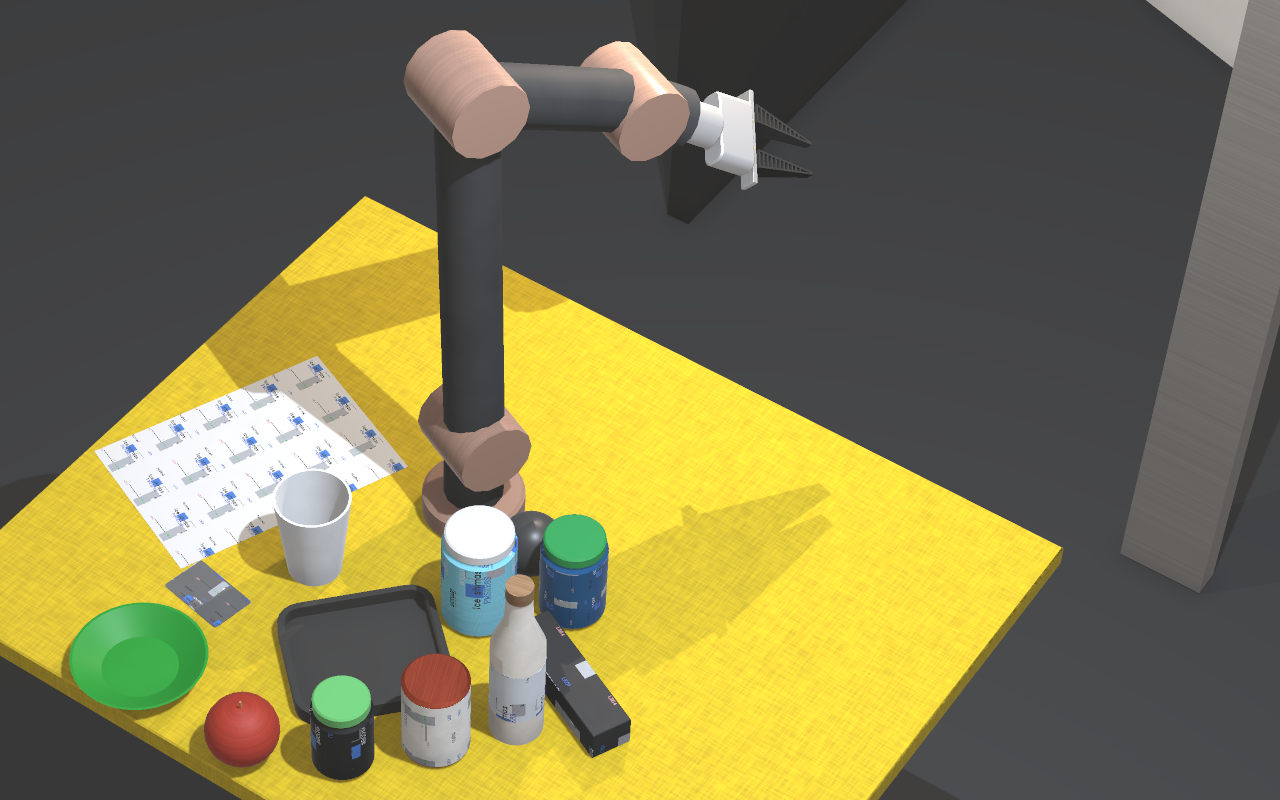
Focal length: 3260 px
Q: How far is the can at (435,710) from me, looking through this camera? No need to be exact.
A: 3.4 m from the camera.
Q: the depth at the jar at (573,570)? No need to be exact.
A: That's 3.6 m.
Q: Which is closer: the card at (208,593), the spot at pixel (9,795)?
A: The card at (208,593), by the look of it.
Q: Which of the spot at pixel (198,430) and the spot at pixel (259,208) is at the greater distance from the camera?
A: The spot at pixel (259,208) sits farther back.
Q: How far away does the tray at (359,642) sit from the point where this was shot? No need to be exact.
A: Close to 3.6 m.
